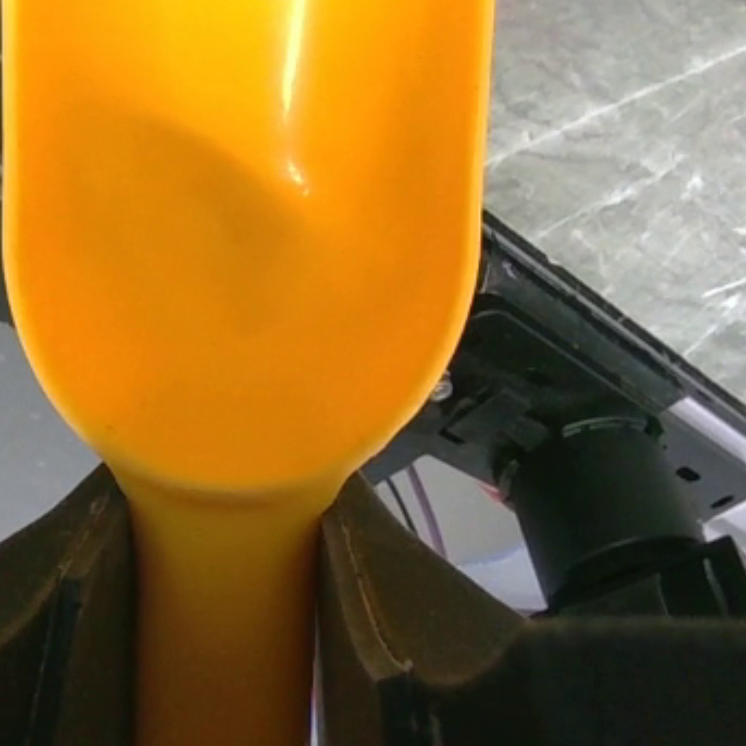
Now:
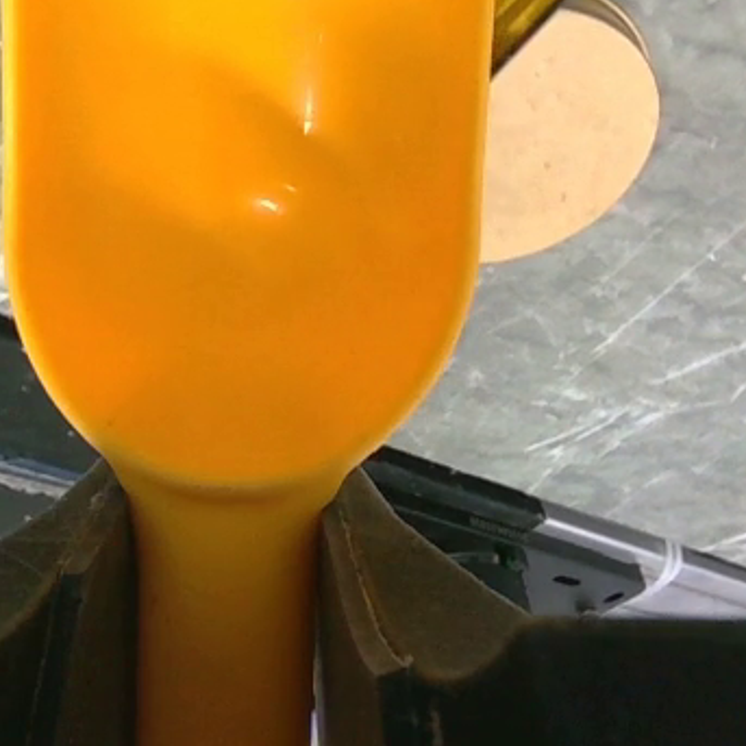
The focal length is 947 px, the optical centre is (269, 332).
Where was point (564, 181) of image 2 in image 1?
out of view
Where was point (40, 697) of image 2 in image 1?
on the gripper
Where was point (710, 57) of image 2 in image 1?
out of view
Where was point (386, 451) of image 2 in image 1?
[566, 281]
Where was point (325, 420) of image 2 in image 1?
moved
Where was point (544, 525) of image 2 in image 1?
[681, 404]
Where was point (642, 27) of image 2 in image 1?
out of view
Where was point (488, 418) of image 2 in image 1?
[683, 246]
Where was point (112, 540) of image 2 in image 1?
on the gripper
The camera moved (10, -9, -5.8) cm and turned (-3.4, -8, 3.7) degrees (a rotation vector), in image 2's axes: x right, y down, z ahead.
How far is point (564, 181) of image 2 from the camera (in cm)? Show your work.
Match in image 1: out of view, so can't triangulate
Depth by eye ≈ 25.5 cm
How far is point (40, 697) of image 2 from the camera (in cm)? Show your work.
Match in image 1: it moves with the camera, so can't triangulate
Depth by eye ≈ 7.0 cm
